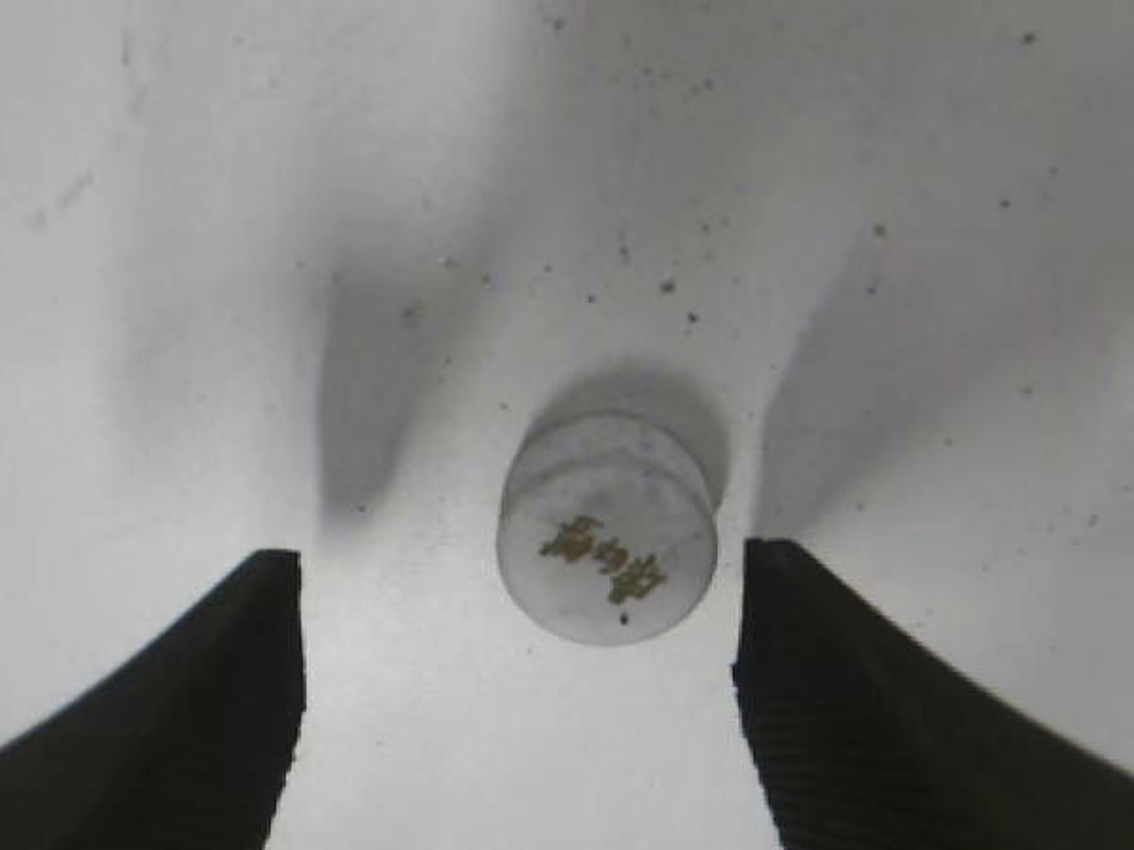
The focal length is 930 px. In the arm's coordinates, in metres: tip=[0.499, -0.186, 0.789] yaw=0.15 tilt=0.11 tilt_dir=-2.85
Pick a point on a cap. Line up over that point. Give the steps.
Cap: at (604, 531)
Spot straight below the gripper: (524, 614)
Error right in the picture ≈ 0.010 m
Error up in the picture ≈ 0.015 m
Picture right, in the arm's axes = (cos(yaw), sin(yaw)) = (cos(0.15), sin(0.15)) = (0.989, 0.149)
Picture up, in the arm's axes = (-sin(yaw), cos(yaw)) = (-0.149, 0.989)
Move = error right * picture right + error up * picture up = 0.010 * (0.989, 0.149) + 0.015 * (-0.149, 0.989) = (0.008, 0.016) m
New position = tip + move = (0.499, -0.186) + (0.008, 0.016) = (0.507, -0.170) m
Length of the move = sqrt(0.008^2 + 0.016^2) = 0.018 m
Lined up to begin with (within 0.02 m)? 0.018 < 0.02, so yes
